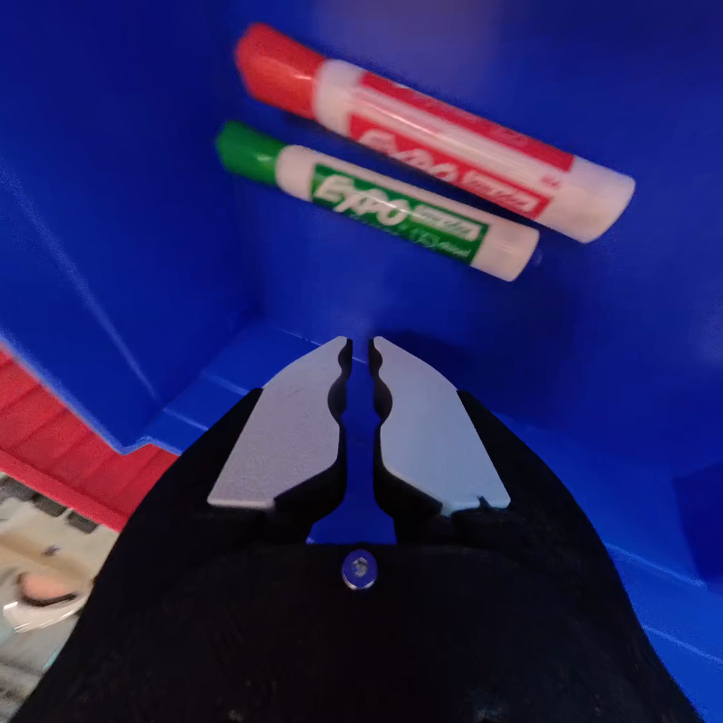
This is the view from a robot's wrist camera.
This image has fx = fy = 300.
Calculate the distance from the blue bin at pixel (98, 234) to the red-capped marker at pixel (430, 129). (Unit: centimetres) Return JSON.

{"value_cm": 11.1}

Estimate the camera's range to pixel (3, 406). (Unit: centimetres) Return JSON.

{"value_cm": 28.5}

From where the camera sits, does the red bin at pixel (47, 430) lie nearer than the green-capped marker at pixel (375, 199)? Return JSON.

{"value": false}

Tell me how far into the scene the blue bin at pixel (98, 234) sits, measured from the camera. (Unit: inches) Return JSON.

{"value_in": 3.9}

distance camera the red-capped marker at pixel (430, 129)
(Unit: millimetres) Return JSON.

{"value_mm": 89}

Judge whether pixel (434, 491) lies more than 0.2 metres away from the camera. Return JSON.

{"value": false}

